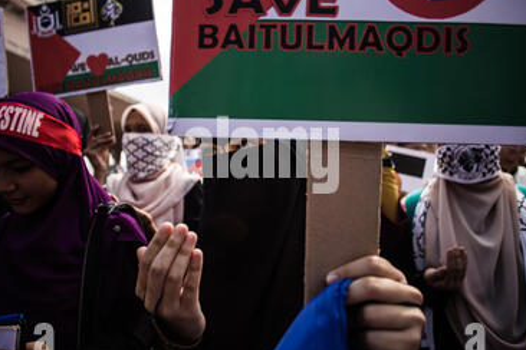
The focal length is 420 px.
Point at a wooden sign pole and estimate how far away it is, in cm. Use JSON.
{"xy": [342, 213], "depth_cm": 50.2}
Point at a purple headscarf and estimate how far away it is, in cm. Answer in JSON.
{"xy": [40, 235], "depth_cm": 84.6}
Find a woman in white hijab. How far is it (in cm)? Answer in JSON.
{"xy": [155, 169], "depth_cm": 157.1}
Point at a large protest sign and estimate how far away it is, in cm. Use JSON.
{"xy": [94, 42], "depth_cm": 148.9}
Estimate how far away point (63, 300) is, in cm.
81.3
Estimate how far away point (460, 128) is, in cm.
52.8
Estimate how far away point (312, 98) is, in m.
0.542
